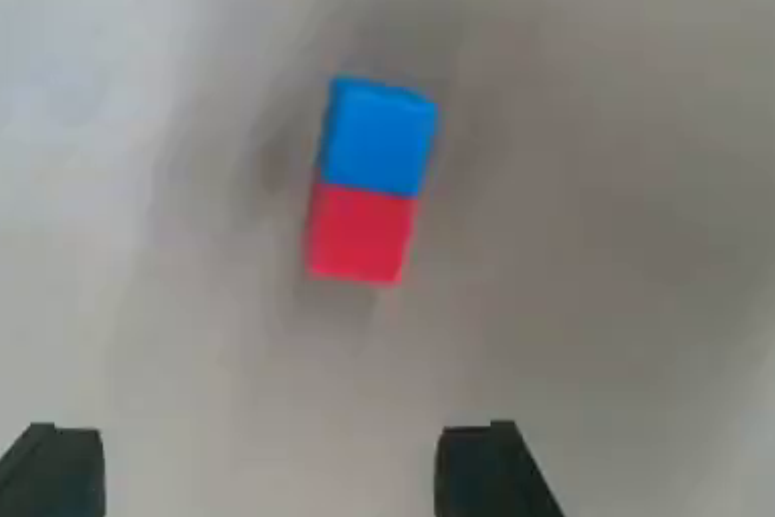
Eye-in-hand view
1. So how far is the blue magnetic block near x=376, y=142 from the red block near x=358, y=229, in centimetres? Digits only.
3.2
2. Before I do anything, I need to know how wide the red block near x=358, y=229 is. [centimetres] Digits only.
3.5
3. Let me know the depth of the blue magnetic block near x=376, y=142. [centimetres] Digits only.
26.9
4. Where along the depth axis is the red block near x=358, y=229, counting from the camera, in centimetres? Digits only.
27.6
